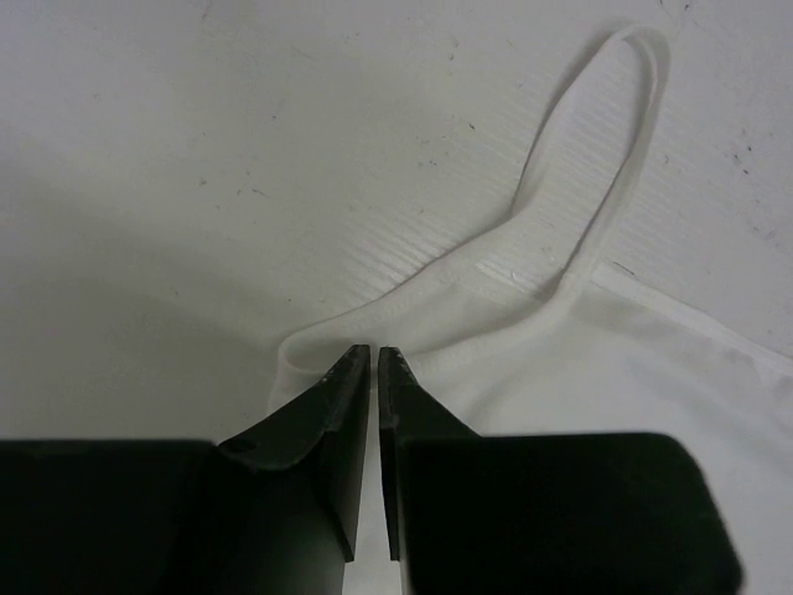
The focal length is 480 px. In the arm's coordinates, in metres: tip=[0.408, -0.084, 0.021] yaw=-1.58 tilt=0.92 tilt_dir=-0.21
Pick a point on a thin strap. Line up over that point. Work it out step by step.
Thin strap: pixel (441, 272)
Spot straight below the gripper: (366, 355)
Offset right in the image ≈ 0.025 m
Offset up in the image ≈ 0.027 m
Image right, in the arm's axes = (cos(yaw), sin(yaw)) = (cos(-1.58), sin(-1.58)) = (-0.009, -1.000)
Image up, in the arm's axes = (-sin(yaw), cos(yaw)) = (1.000, -0.009)
Move = offset right · image right + offset up · image up = 0.025 · (-0.009, -1.000) + 0.027 · (1.000, -0.009) = (0.027, -0.025) m
Goal = tip + move = (0.408, -0.084) + (0.027, -0.025) = (0.435, -0.109) m
Distance to move = √(0.027² + (-0.025)²) = 0.037 m
Lined up before the move (within 0.02 m)? 0.037 ≥ 0.02, so no
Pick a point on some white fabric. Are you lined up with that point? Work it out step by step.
White fabric: pixel (610, 356)
Spot straight below the gripper: (366, 355)
Offset right in the image ≈ 0.090 m
Offset up in the image ≈ -0.003 m
Image right, in the arm's axes = (cos(yaw), sin(yaw)) = (cos(-1.58), sin(-1.58)) = (-0.009, -1.000)
Image up, in the arm's axes = (-sin(yaw), cos(yaw)) = (1.000, -0.009)
Move = offset right · image right + offset up · image up = 0.090 · (-0.009, -1.000) + (-0.003) · (1.000, -0.009) = (-0.004, -0.090) m
Goal = tip + move = (0.408, -0.084) + (-0.004, -0.090) = (0.404, -0.174) m
Distance to move = √((-0.004)² + (-0.090)²) = 0.090 m
Lined up (within 0.02 m)? 0.090 ≥ 0.02, so no
